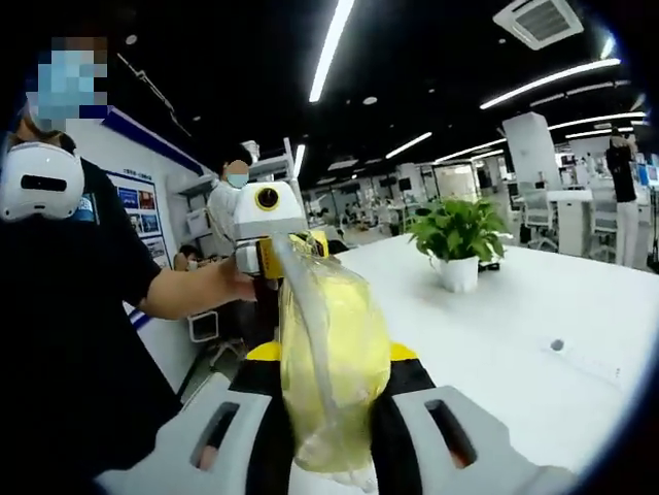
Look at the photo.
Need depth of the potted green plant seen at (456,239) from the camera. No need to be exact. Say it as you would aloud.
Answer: five hundred seventy-three millimetres
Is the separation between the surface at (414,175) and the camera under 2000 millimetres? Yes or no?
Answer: no
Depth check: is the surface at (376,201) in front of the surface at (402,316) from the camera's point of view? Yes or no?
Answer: no
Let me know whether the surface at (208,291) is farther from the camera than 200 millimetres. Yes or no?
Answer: yes
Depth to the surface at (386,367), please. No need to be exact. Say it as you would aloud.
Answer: seventy-three millimetres
